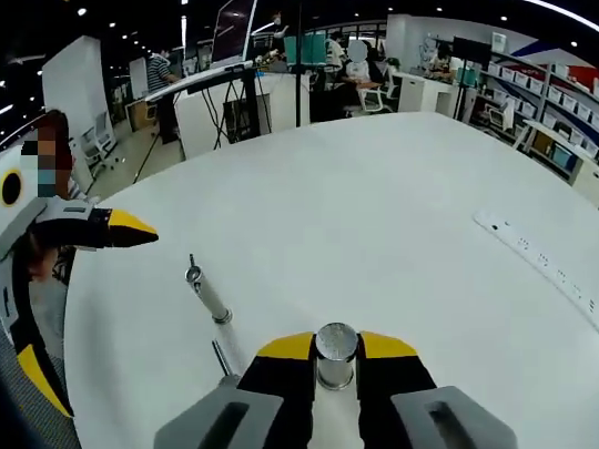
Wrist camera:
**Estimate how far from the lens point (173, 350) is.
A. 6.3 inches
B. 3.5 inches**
A

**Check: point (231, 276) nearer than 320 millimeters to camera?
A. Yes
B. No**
A

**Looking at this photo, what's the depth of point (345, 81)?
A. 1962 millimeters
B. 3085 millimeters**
A

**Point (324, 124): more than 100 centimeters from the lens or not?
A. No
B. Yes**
A

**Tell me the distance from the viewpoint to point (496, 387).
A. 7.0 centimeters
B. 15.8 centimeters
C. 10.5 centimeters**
C

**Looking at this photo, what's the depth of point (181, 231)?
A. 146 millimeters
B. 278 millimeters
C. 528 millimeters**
B

